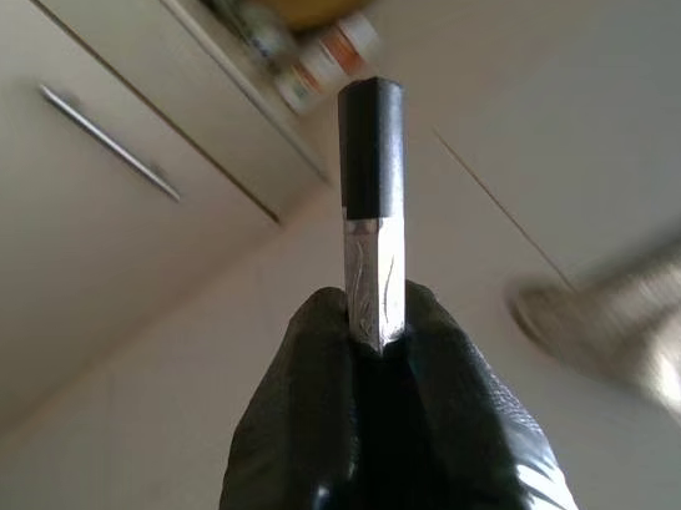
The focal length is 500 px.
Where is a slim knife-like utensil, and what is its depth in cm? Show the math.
Location: (371, 105)
Edge pixels: (370, 79), (376, 352)
Span in the image = sqrt((376 - 370)^2 + (352 - 79)^2) = 273 px
Actual span ≈ 3.9 cm
Distance from the camera = focal length * actual span / span in the image = 500 * 3.9 / 273 = 7.1 cm
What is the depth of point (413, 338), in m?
0.07
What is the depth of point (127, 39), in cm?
43.2
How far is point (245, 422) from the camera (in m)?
0.06
